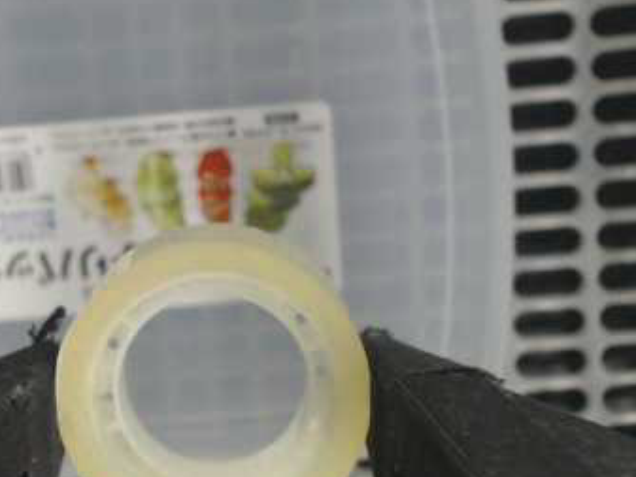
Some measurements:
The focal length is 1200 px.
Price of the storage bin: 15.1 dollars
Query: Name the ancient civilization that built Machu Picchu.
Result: The Inca
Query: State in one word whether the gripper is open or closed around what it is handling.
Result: Closed
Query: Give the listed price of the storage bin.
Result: 15.1 dollars
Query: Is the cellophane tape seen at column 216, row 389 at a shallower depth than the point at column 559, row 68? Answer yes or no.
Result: yes
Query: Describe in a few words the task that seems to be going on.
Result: Picking up or placing a ring-shaped roll
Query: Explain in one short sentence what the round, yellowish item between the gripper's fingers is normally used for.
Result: It is normally used for sticking things together or sealing packages.
